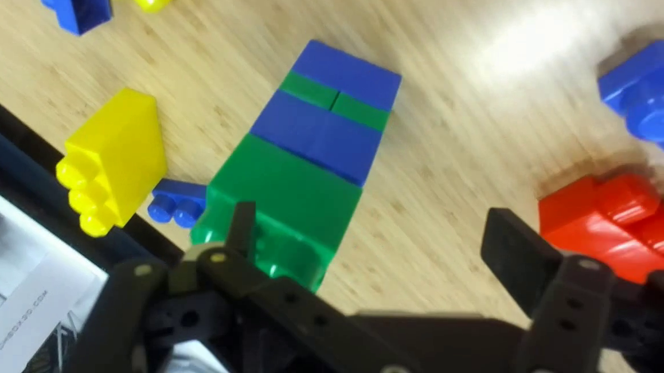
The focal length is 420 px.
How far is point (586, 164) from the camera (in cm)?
26.5
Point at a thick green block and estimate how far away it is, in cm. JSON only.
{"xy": [300, 87], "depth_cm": 24.6}
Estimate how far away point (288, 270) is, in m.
0.18
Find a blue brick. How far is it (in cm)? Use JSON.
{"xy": [334, 68], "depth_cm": 25.9}
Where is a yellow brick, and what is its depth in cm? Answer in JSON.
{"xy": [112, 168], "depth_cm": 33.4}
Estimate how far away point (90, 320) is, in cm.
8.9
